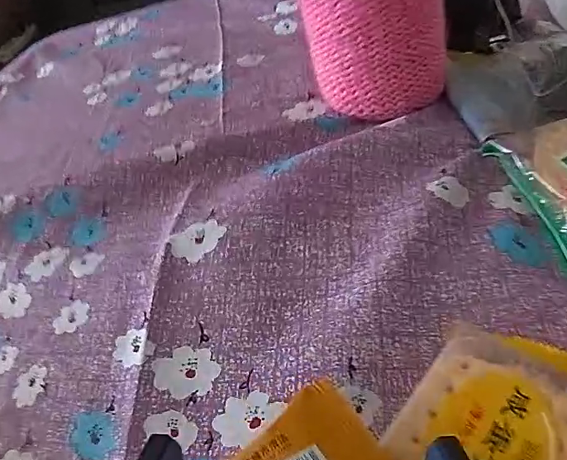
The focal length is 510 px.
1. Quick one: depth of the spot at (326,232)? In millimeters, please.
214 millimeters
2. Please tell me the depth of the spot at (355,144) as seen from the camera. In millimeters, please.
245 millimeters
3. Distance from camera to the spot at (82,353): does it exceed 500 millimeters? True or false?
False
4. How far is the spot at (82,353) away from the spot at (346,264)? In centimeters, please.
11.6 centimeters
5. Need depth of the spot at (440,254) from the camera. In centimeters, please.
19.3 centimeters
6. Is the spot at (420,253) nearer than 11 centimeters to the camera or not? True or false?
False
